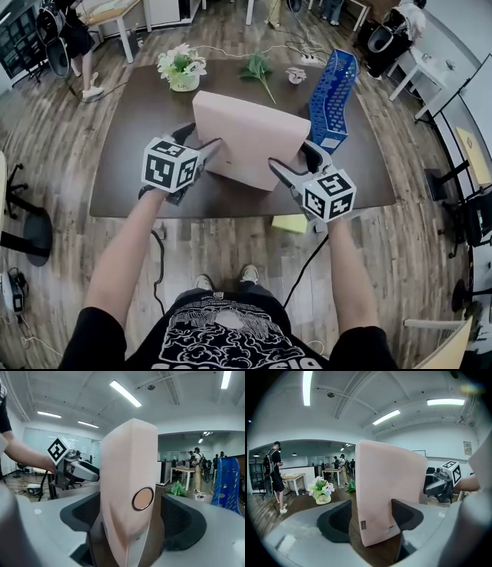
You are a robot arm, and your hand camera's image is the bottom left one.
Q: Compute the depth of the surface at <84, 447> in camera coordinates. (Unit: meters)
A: About 4.932 meters.
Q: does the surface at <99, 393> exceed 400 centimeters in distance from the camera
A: No.
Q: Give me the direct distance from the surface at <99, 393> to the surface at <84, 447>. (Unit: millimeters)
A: About 3632 millimeters.
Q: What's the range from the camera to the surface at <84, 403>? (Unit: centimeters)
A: About 272.8 centimeters.
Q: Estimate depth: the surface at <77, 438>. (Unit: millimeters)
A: About 4527 millimeters.
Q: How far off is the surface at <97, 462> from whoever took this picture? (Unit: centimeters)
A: About 609.7 centimeters.
